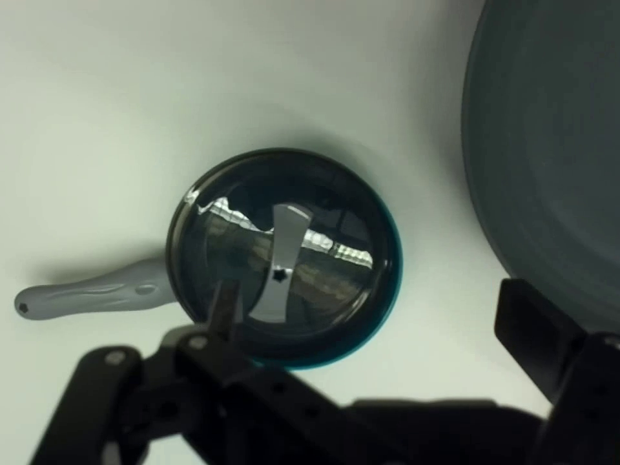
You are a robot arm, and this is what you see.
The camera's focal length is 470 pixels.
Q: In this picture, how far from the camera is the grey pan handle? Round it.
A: Approximately 25cm
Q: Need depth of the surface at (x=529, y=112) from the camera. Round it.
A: Approximately 24cm
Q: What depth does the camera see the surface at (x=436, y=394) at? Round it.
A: Approximately 28cm
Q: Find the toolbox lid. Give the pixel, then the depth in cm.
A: Not in view
